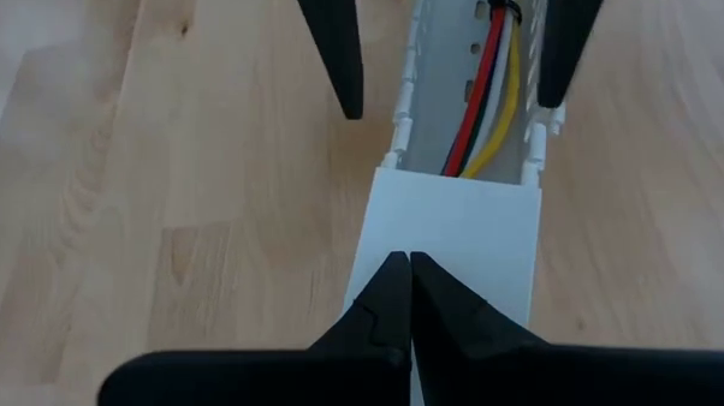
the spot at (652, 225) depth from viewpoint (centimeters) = 14.5
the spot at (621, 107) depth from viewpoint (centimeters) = 16.0
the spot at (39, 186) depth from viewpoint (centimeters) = 20.4
